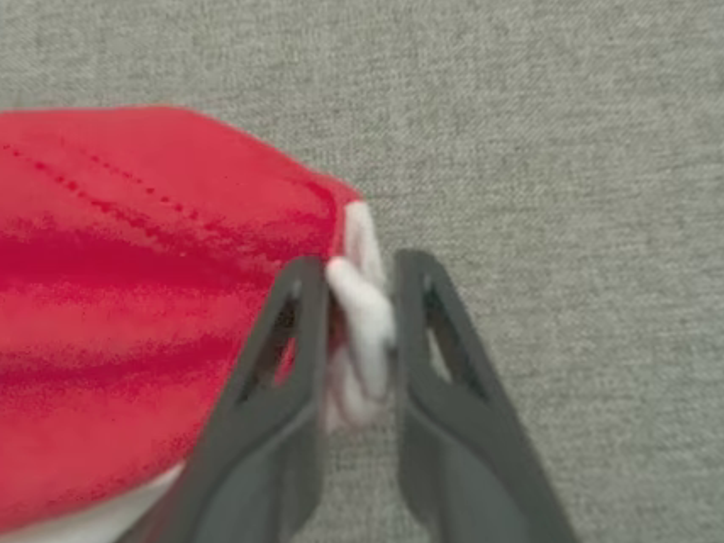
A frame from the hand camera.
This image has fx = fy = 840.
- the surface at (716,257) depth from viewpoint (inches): 5.8
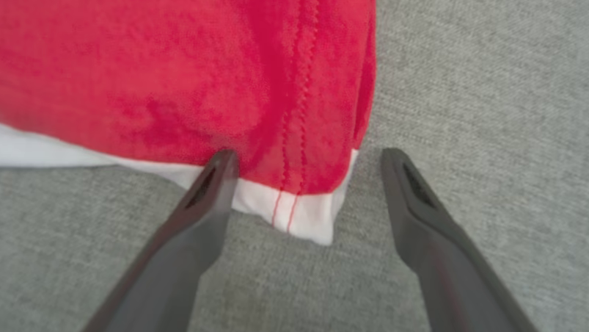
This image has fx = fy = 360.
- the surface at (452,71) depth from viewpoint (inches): 4.3
